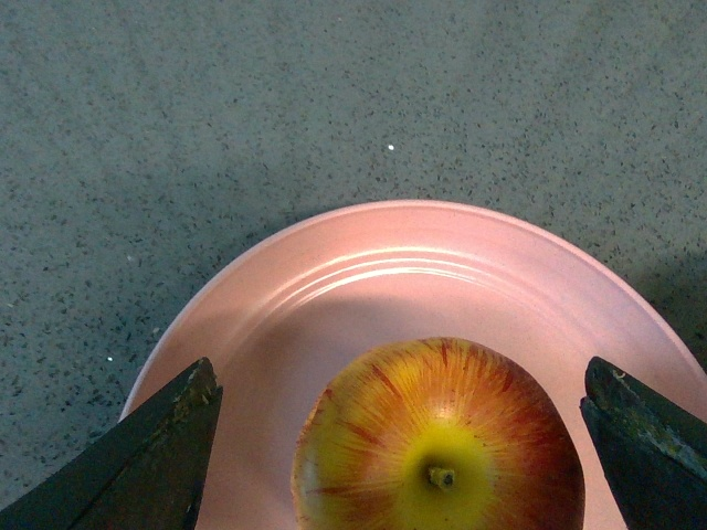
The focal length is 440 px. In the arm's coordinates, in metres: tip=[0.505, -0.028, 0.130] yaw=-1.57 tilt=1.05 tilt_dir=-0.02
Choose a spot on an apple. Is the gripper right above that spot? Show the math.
Apple: pixel (442, 441)
Where the gripper would land: (389, 371)
Offset right in the image ≈ 0.012 m
Offset up in the image ≈ -0.015 m
Image right, in the arm's axes = (cos(yaw), sin(yaw)) = (cos(-1.57), sin(-1.57)) = (0.001, -1.000)
Image up, in the arm's axes = (-sin(yaw), cos(yaw)) = (1.000, 0.001)
Move = offset right * image right + offset up * image up = 0.012 * (0.001, -1.000) + (-0.015) * (1.000, 0.001) = (-0.015, -0.012) m
Goal = tip + move = (0.505, -0.028) + (-0.015, -0.012) = (0.490, -0.040) m
Length of the move = sqrt((-0.015)^2 + (-0.012)^2) = 0.019 m
Lined up (within 0.02 m)? 0.019 < 0.02, so yes
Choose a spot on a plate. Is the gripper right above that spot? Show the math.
Plate: pixel (363, 265)
Where the gripper would land: (389, 371)
Offset right in the image ≈ -0.002 m
Offset up in the image ≈ 0.060 m
Image right, in the arm's axes = (cos(yaw), sin(yaw)) = (cos(-1.57), sin(-1.57)) = (0.001, -1.000)
Image up, in the arm's axes = (-sin(yaw), cos(yaw)) = (1.000, 0.001)
Move = offset right * image right + offset up * image up = -0.002 * (0.001, -1.000) + 0.060 * (1.000, 0.001) = (0.060, 0.002) m
Goal = tip + move = (0.505, -0.028) + (0.060, 0.002) = (0.565, -0.026) m
Length of the move = sqrt(0.060^2 + 0.002^2) = 0.060 m
Lined up (within 0.02 m)? 0.060 >= 0.02, so no
